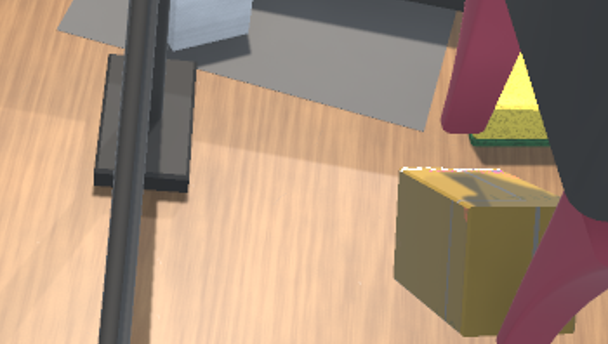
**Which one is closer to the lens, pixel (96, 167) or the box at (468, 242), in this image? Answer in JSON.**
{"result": "box at (468, 242)"}

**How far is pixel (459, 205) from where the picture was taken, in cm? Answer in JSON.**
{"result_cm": 38.9}

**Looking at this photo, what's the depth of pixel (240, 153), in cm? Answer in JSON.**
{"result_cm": 81.0}

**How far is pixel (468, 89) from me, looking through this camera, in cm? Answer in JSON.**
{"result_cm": 42.4}

